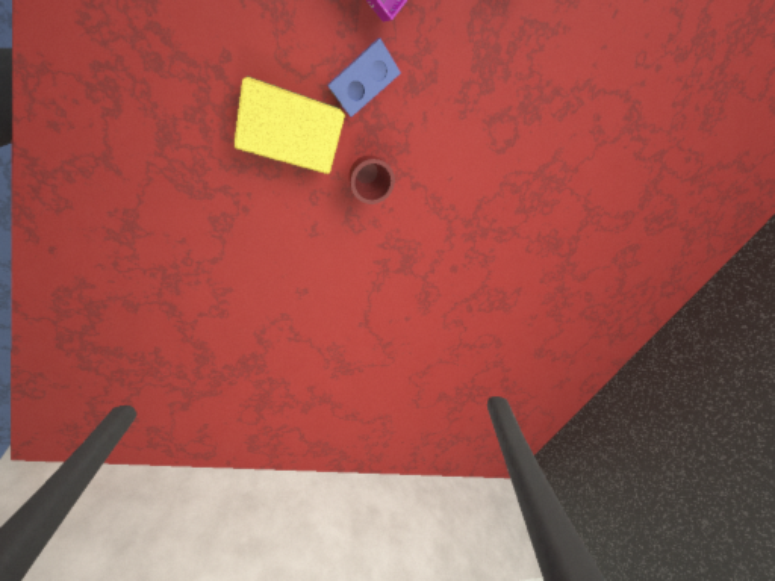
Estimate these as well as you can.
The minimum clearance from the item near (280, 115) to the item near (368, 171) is 20 mm.
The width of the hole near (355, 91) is 17 mm.
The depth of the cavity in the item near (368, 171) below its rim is 35 mm.
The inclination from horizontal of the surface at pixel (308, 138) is 0 deg.
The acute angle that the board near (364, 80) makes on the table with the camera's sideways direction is 36 deg.
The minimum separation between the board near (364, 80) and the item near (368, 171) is 38 mm.
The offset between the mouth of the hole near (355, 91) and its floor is 8 mm.
